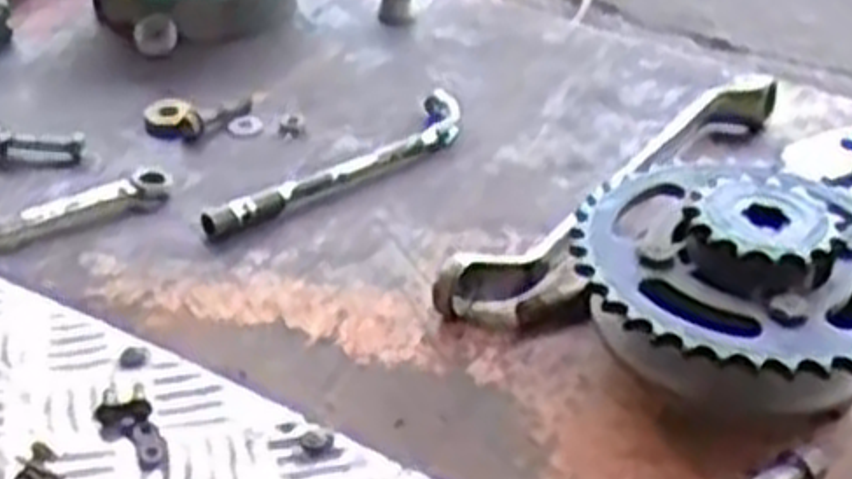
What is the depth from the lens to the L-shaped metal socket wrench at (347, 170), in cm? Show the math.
Opposite edges: (208, 240), (460, 107)
True size parallel to the image plane ≈ 14.6 cm
Size in pixels = √((460 − 208)² + (240 − 107)²) = 285 px
Focal length ≈ 1360 px
Depth = focal length × true size / size in pixels = 1360 × 14.6 / 285 = 69.7 cm
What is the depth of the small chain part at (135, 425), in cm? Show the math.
Opposite edges: (106, 391), (149, 471)
True size parallel to the image plane ≈ 3.6 cm
Size in pixels = √((149 − 106)² + (471 − 391)²) = 91 px
Depth = focal length × true size / size in pixels = 1360 × 3.6 / 91 = 53.8 cm
